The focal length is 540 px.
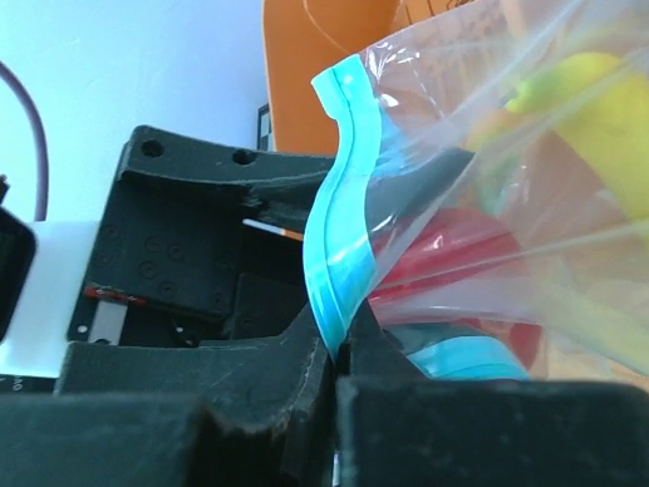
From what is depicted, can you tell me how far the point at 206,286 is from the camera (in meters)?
0.197

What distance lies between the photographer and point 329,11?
54.4cm

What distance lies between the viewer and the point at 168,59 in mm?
840

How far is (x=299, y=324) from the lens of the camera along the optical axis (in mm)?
117

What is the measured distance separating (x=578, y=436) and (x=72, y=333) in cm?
17.8

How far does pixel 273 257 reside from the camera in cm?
21.2

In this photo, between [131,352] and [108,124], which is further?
[108,124]

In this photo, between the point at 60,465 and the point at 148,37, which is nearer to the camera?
the point at 60,465

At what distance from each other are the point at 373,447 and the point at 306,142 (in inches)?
18.45

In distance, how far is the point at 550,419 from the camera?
0.104ft

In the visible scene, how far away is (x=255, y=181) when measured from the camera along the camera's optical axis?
189 mm

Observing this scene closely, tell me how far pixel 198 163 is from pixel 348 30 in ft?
1.359

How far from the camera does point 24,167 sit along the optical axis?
0.778 meters

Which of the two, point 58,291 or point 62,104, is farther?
point 62,104

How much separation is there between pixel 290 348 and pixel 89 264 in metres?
0.109

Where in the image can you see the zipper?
[342, 224]

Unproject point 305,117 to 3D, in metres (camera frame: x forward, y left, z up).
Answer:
(0.499, 0.016, 0.117)

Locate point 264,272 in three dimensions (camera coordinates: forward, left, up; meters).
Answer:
(0.208, 0.023, -0.011)
